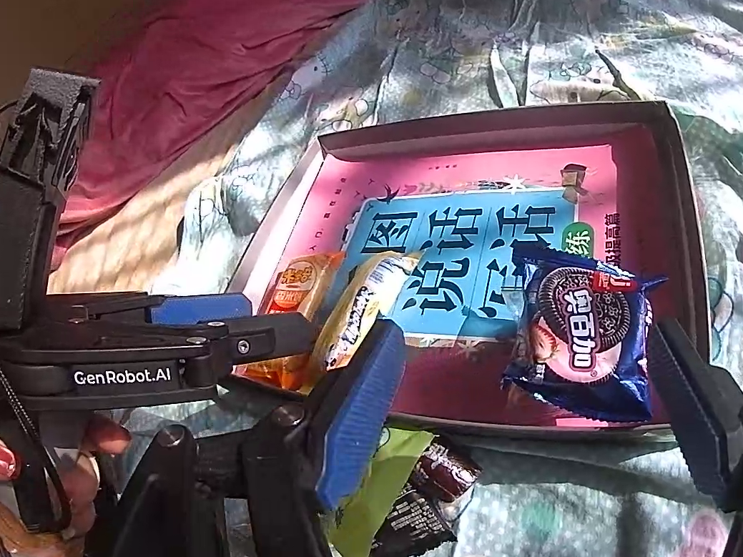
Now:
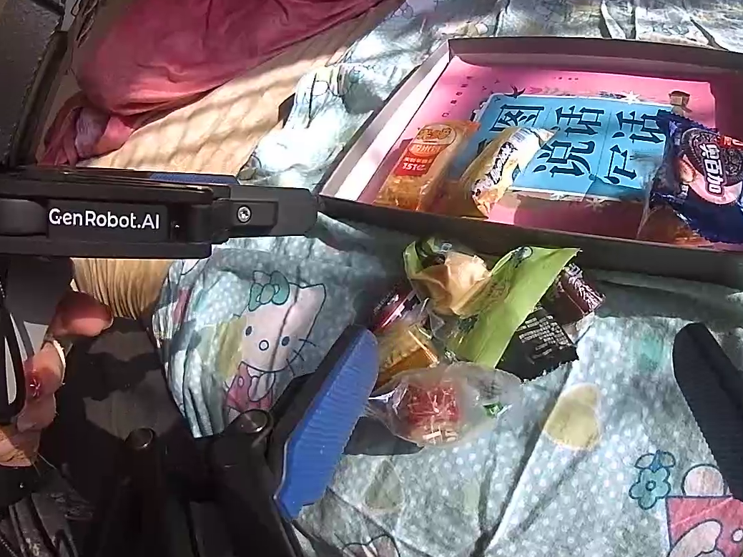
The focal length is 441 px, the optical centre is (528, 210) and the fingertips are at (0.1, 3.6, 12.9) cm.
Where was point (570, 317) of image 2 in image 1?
[443, 499]
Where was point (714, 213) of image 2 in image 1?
[585, 388]
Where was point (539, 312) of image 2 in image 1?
[409, 496]
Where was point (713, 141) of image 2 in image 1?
[583, 284]
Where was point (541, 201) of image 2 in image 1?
[410, 349]
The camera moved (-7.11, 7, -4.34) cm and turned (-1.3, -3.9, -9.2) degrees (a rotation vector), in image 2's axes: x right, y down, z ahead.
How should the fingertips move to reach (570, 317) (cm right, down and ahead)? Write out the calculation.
In image 1: (443, 499)
Lens distortion: too large to triangulate
Depth: about 22.2 cm
Right of the camera = (x - centre x) * depth / focal length = (570 - 528) * 22.2 / 441 = 2.1 cm
Down from the camera = (y - centre y) * depth / focal length = (317 - 210) * 22.2 / 441 = 5.4 cm
From the fingertips = (right, down, depth) - fingertips = (2.1, 5.4, 22.2) - (0.1, 3.6, 12.9) = (2.0, 1.8, 9.3) cm
Would the fingertips close on that exact spot? no
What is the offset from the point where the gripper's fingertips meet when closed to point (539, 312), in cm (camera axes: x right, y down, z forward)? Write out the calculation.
In image 1: (409, 496)
Lens distortion: too large to triangulate
Depth: about 22.3 cm
Right of the camera = (x - centre x) * depth / focal length = (539 - 528) * 22.3 / 441 = 0.6 cm
Down from the camera = (y - centre y) * depth / focal length = (312 - 210) * 22.3 / 441 = 5.2 cm
From the fingertips = (right, down, depth) - fingertips = (0.6, 5.2, 22.3) - (0.1, 3.6, 12.9) = (0.5, 1.6, 9.4) cm
Would the fingertips close on that exact spot? no
